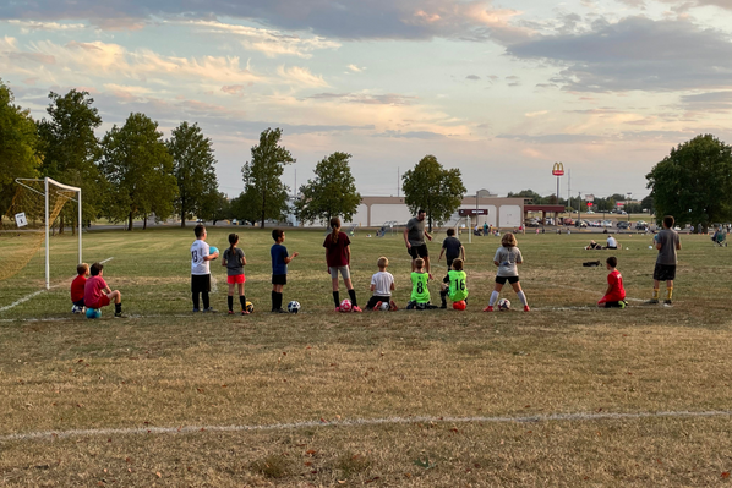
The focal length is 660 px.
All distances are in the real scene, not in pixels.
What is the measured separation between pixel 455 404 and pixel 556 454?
4.64 feet

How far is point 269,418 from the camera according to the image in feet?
19.0

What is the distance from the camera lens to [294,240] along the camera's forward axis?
55625 millimetres

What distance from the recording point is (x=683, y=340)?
373 inches

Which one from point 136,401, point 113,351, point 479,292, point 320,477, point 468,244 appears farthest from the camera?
point 468,244

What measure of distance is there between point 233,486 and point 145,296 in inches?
461

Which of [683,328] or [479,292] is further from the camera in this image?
[479,292]

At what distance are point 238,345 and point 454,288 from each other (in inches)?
200

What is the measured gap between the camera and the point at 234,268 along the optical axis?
1239 centimetres

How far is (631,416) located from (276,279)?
7898 millimetres

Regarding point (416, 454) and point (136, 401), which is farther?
point (136, 401)

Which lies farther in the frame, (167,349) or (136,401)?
(167,349)

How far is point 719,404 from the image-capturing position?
6205mm

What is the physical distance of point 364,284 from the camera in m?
18.4

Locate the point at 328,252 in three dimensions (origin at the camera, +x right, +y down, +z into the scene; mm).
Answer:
(-735, 170, 13000)

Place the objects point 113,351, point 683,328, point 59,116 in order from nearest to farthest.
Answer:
point 113,351 < point 683,328 < point 59,116

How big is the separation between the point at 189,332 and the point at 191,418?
476cm

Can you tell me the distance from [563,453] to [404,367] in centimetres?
302

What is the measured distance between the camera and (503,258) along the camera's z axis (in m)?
12.6

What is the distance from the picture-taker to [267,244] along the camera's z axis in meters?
46.6

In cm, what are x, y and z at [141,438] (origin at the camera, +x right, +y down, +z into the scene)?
(-180, 156, 529)

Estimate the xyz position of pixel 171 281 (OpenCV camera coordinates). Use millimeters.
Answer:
(-5519, 1081, 18780)

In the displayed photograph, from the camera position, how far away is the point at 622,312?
12499 mm
